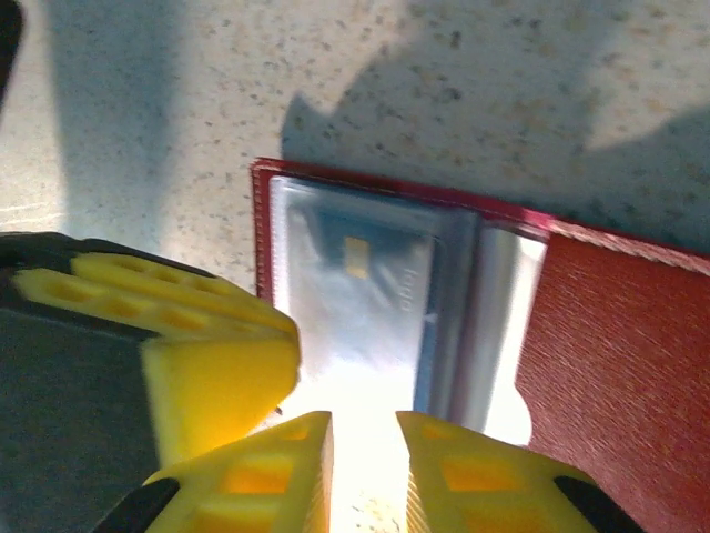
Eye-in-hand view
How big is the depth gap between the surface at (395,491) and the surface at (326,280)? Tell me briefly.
The gap is 2.4cm.

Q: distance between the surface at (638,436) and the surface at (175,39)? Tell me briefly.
Somewhere around 19.6cm.

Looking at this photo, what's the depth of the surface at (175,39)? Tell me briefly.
Depth: 16.9cm.

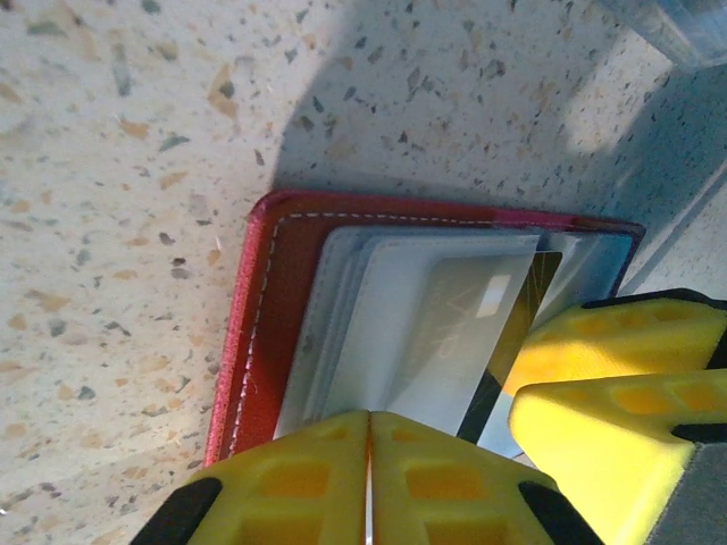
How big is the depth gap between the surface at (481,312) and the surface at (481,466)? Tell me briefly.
The gap is 4.0cm.

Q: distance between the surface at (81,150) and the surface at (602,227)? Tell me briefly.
Somewhere around 14.0cm.

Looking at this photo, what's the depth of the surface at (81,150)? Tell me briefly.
Depth: 5.0cm.

